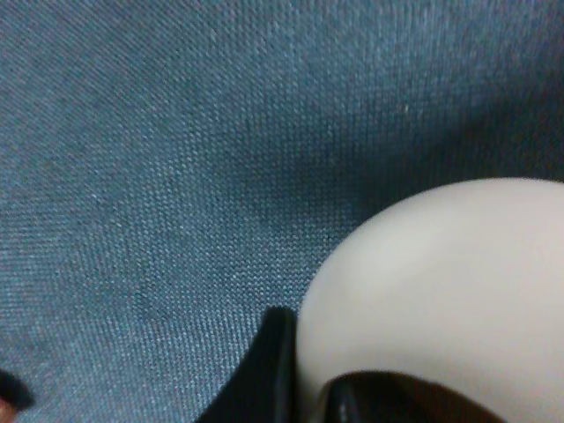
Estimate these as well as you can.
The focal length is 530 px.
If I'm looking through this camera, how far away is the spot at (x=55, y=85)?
5.9 inches
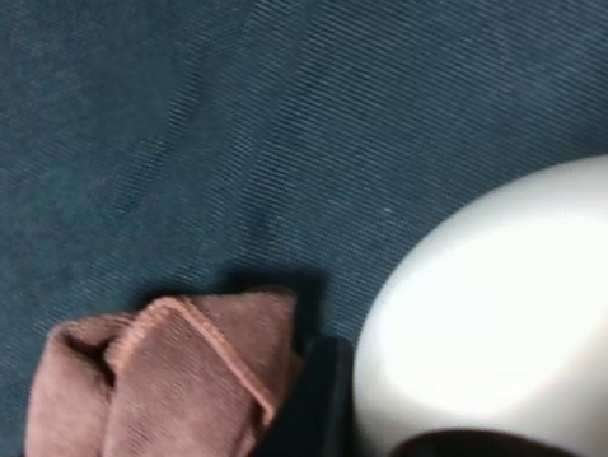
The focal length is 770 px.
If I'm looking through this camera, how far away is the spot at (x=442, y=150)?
10.2 inches
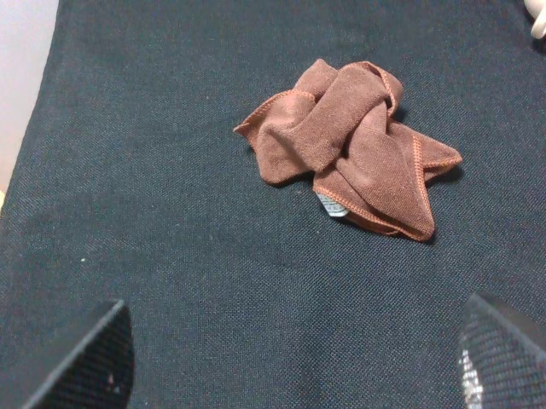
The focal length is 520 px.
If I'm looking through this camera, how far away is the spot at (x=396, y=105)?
16.3 inches
